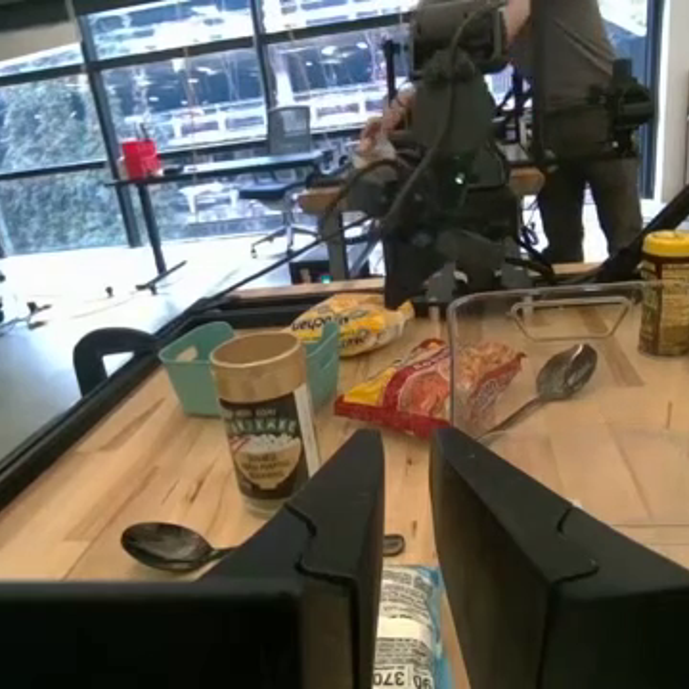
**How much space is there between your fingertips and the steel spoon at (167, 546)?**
About 11.9 inches.

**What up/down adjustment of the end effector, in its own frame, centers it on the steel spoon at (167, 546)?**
Down: 7.1 inches.

